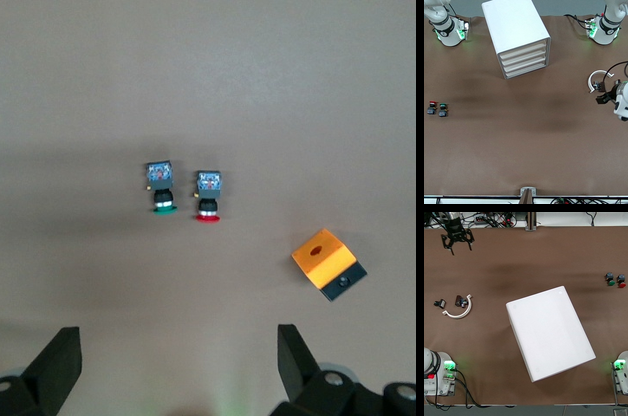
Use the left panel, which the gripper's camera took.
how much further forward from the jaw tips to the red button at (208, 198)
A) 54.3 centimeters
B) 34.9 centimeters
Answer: B) 34.9 centimeters
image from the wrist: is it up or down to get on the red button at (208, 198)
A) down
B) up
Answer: B) up
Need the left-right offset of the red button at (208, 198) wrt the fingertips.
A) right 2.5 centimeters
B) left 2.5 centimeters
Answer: A) right 2.5 centimeters
